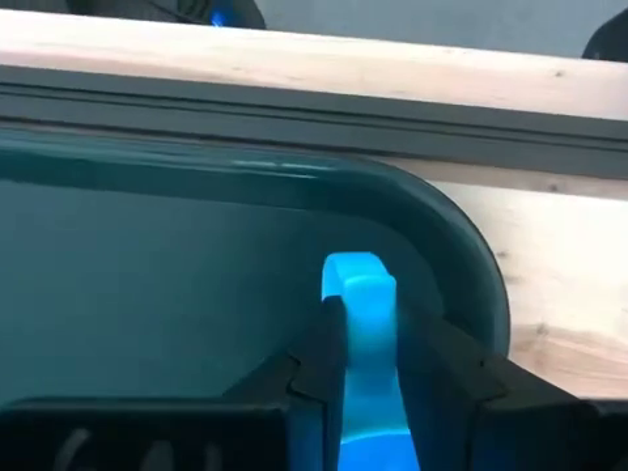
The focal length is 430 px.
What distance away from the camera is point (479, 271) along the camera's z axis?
0.15 metres

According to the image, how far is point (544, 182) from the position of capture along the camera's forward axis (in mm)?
168

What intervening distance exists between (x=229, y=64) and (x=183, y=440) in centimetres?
17.3

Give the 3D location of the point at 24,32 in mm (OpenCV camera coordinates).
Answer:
(-127, -90, 190)

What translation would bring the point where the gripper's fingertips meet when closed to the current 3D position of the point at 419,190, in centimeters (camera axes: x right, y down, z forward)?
(2.4, -3.7, 5.0)

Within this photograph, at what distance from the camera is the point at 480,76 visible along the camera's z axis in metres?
0.17

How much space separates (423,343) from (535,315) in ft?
0.40

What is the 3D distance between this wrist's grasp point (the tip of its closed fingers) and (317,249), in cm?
7.7

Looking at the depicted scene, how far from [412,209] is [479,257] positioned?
31 millimetres

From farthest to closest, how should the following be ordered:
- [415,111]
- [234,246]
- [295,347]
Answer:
[234,246] > [415,111] > [295,347]

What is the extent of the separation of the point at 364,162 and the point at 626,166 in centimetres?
10.1

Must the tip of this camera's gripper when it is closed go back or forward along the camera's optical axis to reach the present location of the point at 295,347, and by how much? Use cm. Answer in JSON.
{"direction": "back", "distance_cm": 3.4}

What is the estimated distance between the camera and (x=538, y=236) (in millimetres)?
171

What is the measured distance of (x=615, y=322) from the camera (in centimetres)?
16.9

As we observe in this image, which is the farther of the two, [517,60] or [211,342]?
[211,342]

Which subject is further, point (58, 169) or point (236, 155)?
point (58, 169)

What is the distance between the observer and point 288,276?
185 mm

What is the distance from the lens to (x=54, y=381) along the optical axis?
7.96 inches

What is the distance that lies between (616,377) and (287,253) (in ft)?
0.50

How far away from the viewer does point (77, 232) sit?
0.643ft

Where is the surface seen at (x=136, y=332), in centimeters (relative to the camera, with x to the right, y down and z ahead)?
(-8.1, 4.5, 19.6)

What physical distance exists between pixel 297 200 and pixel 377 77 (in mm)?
61

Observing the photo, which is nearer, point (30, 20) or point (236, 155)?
point (236, 155)

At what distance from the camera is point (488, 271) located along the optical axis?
15.2cm

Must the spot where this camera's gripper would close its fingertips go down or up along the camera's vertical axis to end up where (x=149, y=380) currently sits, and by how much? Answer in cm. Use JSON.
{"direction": "down", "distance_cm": 4.7}

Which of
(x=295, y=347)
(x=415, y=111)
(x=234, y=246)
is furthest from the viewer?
(x=234, y=246)

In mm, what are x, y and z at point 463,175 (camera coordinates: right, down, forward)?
(63, -25, 172)
